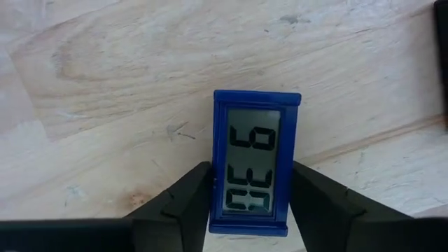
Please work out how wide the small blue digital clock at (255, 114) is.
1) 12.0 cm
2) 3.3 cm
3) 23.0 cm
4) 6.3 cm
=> 2
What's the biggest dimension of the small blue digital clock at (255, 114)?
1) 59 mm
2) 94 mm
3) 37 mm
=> 1
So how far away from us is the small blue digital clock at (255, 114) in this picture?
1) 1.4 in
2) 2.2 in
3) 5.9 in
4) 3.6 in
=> 4
